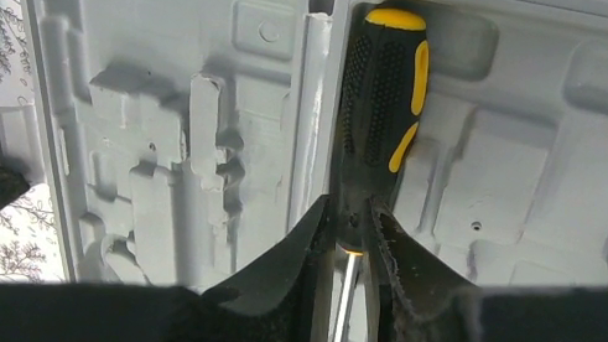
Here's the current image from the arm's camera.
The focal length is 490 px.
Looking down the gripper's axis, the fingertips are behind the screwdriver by 2.6 cm.
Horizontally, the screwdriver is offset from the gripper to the right.
